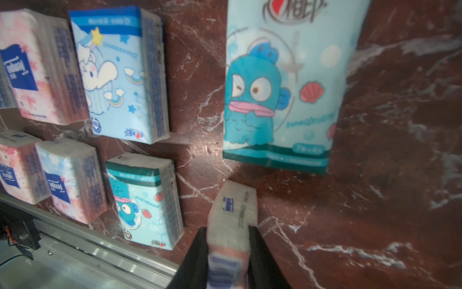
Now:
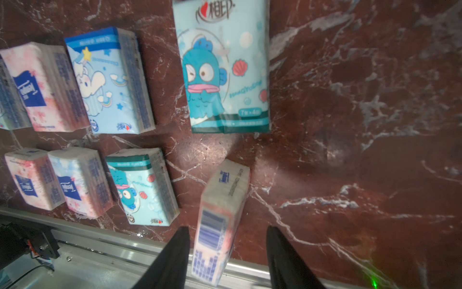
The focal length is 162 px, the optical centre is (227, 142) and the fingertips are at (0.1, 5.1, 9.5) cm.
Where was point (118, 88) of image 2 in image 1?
[132, 86]
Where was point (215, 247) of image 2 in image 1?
out of view
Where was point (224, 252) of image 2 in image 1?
out of view
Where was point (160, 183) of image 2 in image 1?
[168, 202]
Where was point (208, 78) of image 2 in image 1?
[262, 97]
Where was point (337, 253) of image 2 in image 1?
out of view
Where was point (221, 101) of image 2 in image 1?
[274, 129]
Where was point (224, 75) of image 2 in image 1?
[285, 97]
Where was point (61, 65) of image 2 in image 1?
[61, 43]
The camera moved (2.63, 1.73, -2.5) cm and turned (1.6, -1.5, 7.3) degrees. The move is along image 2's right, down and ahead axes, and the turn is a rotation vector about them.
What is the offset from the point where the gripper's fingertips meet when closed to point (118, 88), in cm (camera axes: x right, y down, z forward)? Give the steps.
Same point in image 1: (132, 86)
Lens distortion: small, but non-square pixels can throw off triangulation
Estimated depth: about 12.4 cm
Right of the camera: about -8.3 cm
Down from the camera: about -3.8 cm
From the fingertips = (right, down, depth) - fingertips = (-8.3, -3.8, 12.4) - (0.1, 5.1, 9.5) = (-8.4, -8.9, 2.9) cm
Would closing now pinch that exact spot? no
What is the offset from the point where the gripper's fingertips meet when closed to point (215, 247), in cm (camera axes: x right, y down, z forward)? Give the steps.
Same point in image 1: out of view, so can't triangulate
Estimated depth: about 11.1 cm
Right of the camera: about -0.8 cm
Down from the camera: about 6.7 cm
From the fingertips = (right, down, depth) - fingertips = (-0.8, 6.7, 11.1) - (0.1, 5.1, 9.5) = (-0.9, 1.6, 1.6) cm
Would closing now pinch that exact spot? no
